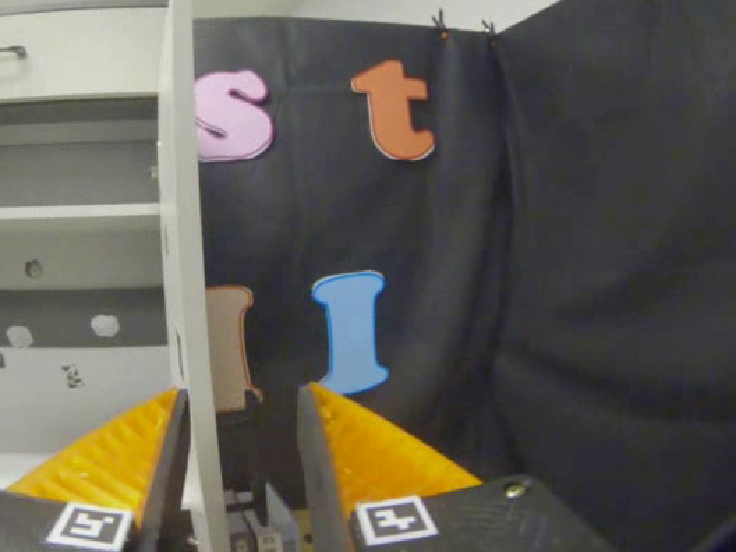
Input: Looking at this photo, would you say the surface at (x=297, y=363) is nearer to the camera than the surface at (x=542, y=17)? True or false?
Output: True
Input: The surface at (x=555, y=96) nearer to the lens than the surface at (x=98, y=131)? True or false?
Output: False
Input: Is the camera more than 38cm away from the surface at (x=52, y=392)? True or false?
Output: True
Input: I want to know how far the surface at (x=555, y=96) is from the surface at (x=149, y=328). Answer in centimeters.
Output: 107.8cm
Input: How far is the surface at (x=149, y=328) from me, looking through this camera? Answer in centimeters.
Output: 72.0cm
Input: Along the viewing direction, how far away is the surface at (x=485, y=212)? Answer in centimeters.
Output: 99.5cm
